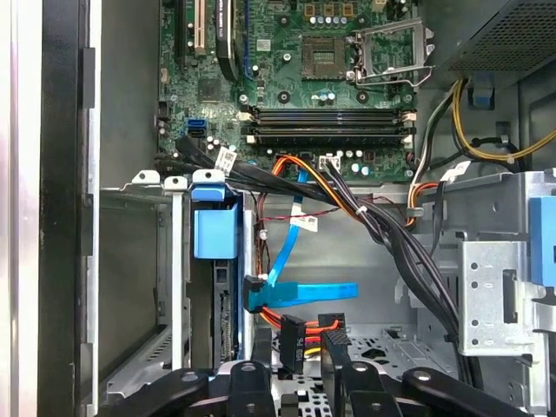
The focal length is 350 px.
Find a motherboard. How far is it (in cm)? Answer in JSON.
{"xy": [311, 80], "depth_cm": 33.0}
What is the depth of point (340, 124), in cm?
31.6
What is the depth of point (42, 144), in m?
0.17
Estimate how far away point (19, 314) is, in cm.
34.6
